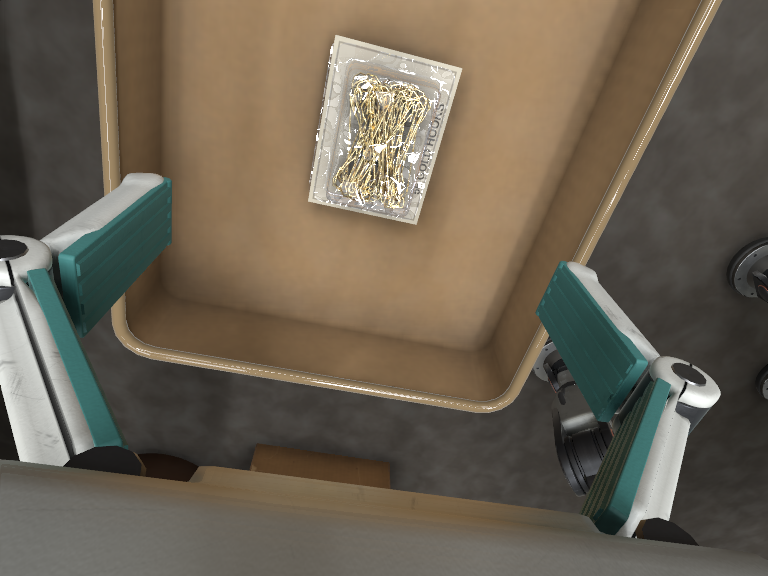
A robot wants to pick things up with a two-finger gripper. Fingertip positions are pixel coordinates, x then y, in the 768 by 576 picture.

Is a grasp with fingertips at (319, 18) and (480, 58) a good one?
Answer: No

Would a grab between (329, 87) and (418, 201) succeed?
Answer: No

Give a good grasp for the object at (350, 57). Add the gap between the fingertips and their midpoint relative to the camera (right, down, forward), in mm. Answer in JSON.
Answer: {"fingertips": [[305, 117], [451, 152]], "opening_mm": 90, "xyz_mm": [-2, -92, 284]}

